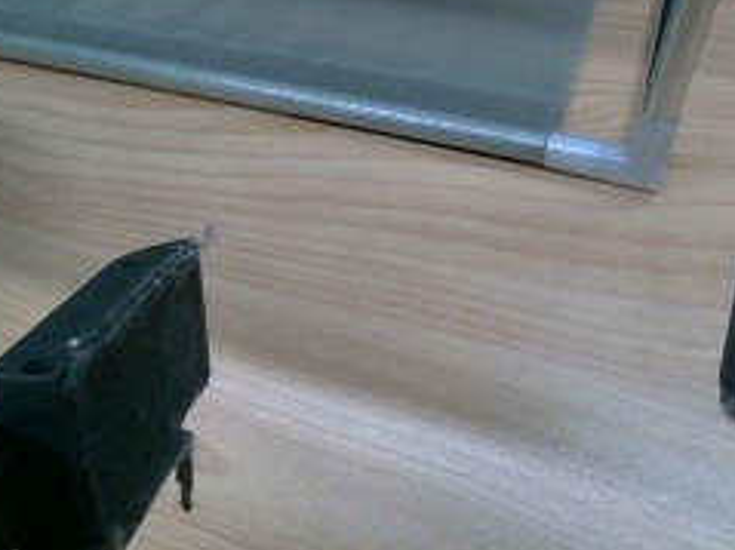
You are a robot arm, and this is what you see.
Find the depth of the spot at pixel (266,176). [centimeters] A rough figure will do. ~22 centimeters
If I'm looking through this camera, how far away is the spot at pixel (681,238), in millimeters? ~188 millimeters
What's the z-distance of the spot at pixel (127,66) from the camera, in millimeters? ~251 millimeters
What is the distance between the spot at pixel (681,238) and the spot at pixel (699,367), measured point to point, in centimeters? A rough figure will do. ~4 centimeters
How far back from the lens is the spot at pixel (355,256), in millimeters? ~195 millimeters
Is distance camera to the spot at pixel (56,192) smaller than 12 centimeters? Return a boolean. false
